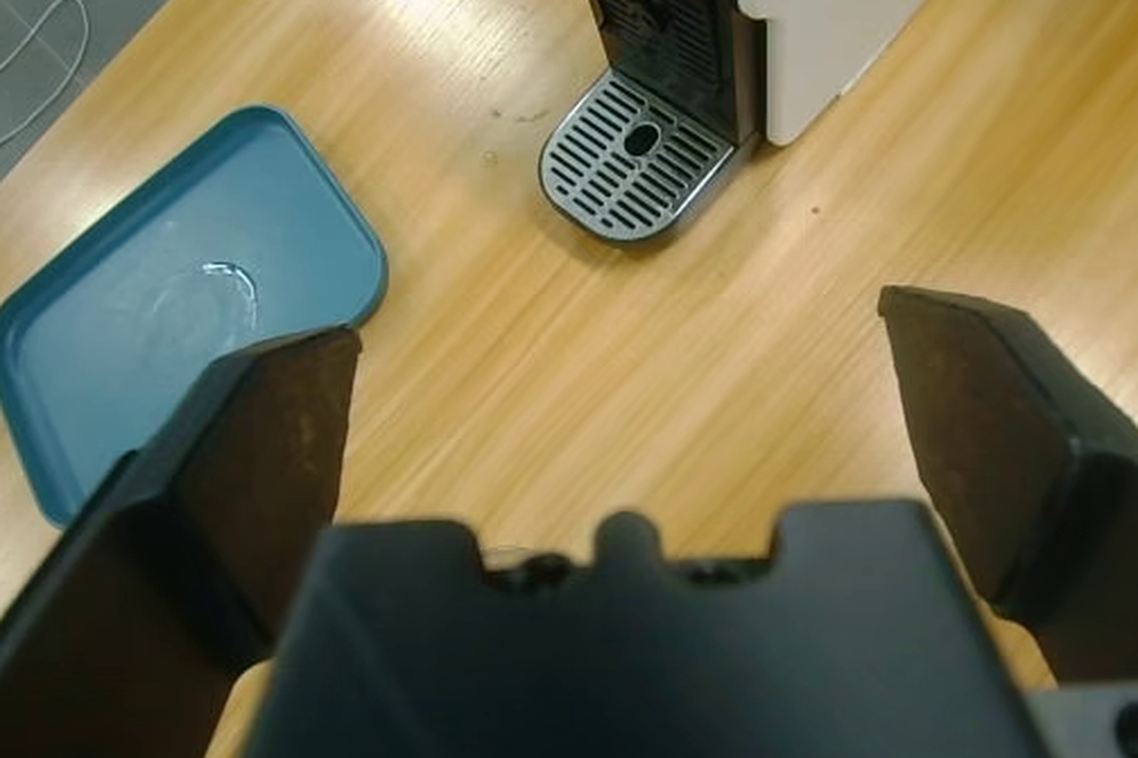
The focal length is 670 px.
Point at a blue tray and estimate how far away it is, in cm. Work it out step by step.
Position in the image: (240, 245)
Endpoints: (5, 417), (339, 188)
Size in the image = √((339 − 5)² + (417 − 188)²) = 405 px
Actual size ≈ 24.2 cm
Distance = focal length × actual size / size in the image = 670 × 24.2 / 405 = 40.0 cm
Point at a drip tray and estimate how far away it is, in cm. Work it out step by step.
Position in the image: (630, 161)
Endpoints: (583, 224), (671, 107)
Size in the image = √((671 − 583)² + (224 − 107)²) = 146 px
Actual size ≈ 7.4 cm
Distance = focal length × actual size / size in the image = 670 × 7.4 / 146 = 34.0 cm
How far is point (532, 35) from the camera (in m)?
0.393
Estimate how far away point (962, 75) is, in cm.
33.4
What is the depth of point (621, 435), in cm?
32.5
